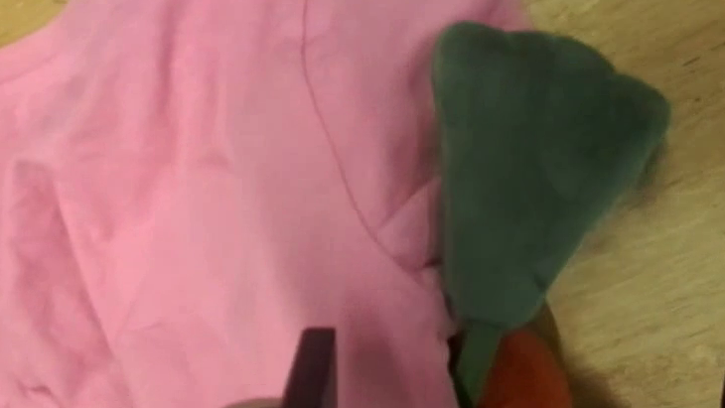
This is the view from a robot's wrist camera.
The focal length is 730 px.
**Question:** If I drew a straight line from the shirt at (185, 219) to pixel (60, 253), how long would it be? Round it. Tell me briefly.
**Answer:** Estimated: 5 cm.

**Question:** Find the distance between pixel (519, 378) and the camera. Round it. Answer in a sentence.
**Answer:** I'd say 20 cm.

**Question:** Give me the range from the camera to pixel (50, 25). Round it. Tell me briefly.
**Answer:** Close to 26 cm.

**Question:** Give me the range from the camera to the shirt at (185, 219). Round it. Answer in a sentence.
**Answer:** The camera is 24 cm from the shirt at (185, 219).

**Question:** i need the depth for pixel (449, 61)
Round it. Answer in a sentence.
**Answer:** It's roughly 18 cm from the lens.

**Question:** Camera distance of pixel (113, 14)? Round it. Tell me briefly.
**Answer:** Roughly 24 cm.

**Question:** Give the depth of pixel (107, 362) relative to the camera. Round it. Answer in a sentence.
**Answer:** I'd estimate 28 cm.

